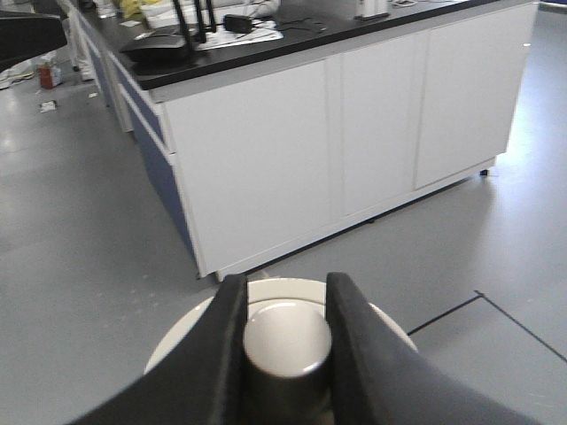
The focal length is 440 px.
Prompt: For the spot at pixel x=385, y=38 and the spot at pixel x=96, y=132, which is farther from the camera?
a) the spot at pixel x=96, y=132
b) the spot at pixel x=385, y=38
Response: a

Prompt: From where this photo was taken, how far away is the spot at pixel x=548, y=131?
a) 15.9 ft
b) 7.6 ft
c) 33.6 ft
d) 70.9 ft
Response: b

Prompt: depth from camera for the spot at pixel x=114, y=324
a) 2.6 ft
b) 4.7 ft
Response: b

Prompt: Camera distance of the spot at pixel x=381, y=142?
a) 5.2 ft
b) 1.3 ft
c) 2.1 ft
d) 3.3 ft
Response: a

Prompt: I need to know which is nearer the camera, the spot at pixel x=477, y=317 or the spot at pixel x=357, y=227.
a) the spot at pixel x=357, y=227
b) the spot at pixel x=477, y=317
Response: b

